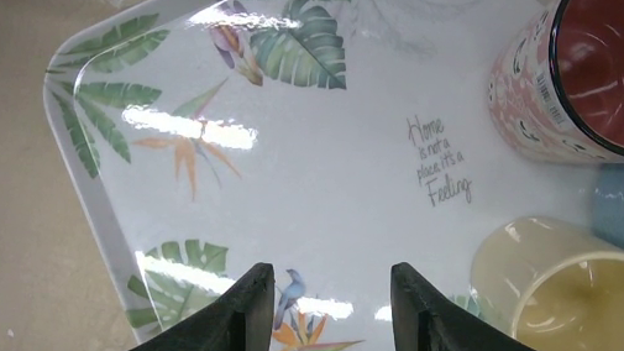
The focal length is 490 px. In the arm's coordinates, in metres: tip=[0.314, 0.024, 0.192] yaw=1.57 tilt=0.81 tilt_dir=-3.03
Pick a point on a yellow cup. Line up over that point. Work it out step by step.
Yellow cup: at (583, 300)
Spot straight below the gripper: (364, 220)
Error right in the picture ≈ 0.136 m
Error up in the picture ≈ -0.047 m
Picture right, in the arm's axes = (cos(yaw), sin(yaw)) = (cos(1.57), sin(1.57)) = (0.001, 1.000)
Picture up, in the arm's axes = (-sin(yaw), cos(yaw)) = (-1.000, 0.001)
Move = error right × picture right + error up × picture up = 0.136 × (0.001, 1.000) + (-0.047) × (-1.000, 0.001) = (0.047, 0.136) m
Target = tip + move = (0.314, 0.024) + (0.047, 0.136) = (0.361, 0.160) m
Distance to move = √(0.047² + 0.136²) = 0.144 m
Already lined up (within 0.02 m)? 0.144 ≥ 0.02, so no
